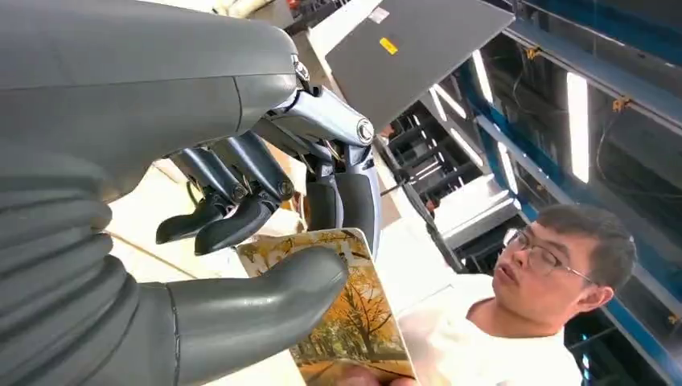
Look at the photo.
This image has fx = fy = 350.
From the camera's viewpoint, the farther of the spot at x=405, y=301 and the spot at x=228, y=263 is the spot at x=405, y=301.
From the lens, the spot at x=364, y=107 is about 57.5 centimeters away.
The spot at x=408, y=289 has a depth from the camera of 50.8 centimeters.
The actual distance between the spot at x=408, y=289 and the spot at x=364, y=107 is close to 29.5 centimeters.
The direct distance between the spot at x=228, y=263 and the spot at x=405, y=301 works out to 26.8 centimeters.
